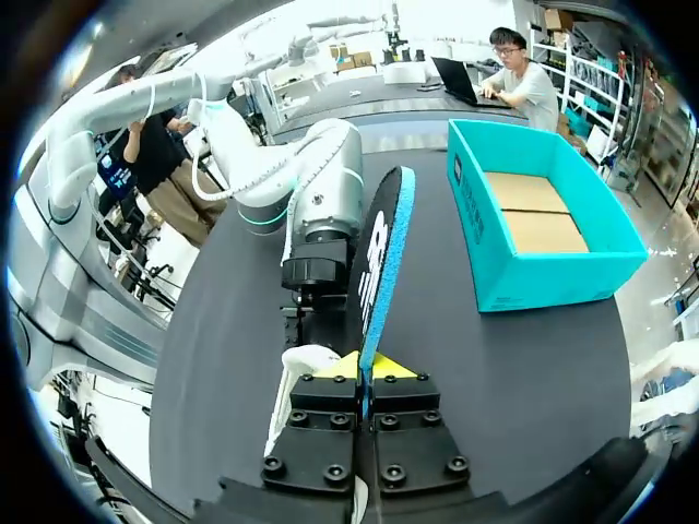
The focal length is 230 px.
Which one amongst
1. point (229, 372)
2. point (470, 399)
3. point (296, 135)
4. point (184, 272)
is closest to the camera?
point (470, 399)

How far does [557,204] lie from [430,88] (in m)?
1.17

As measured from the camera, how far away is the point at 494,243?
0.24 meters

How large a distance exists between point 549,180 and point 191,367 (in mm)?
935

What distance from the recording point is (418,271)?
1.197ft

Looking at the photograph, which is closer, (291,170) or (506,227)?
(506,227)

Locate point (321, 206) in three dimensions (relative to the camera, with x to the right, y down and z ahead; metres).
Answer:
(-0.057, -0.078, 0.278)

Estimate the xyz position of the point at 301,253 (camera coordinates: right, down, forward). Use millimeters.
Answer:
(-72, -17, 249)

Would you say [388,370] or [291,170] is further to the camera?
[291,170]

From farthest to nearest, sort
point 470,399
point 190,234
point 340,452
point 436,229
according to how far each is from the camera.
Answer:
1. point 190,234
2. point 436,229
3. point 470,399
4. point 340,452

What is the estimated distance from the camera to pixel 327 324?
34.0 cm

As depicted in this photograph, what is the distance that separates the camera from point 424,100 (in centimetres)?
90.5

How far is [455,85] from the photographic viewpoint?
843 mm

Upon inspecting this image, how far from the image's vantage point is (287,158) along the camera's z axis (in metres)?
0.29

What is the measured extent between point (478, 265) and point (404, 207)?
26.8 cm

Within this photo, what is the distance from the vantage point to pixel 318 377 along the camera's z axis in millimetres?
87

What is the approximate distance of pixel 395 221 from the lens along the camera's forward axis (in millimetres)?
87

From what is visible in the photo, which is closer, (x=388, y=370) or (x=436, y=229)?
(x=388, y=370)

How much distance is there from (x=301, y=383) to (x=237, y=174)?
31.3 centimetres

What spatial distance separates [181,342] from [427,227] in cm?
57.0

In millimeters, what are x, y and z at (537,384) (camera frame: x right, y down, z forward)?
(240, 163, 224)

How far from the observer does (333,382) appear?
0.08m

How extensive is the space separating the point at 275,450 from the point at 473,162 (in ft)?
1.21
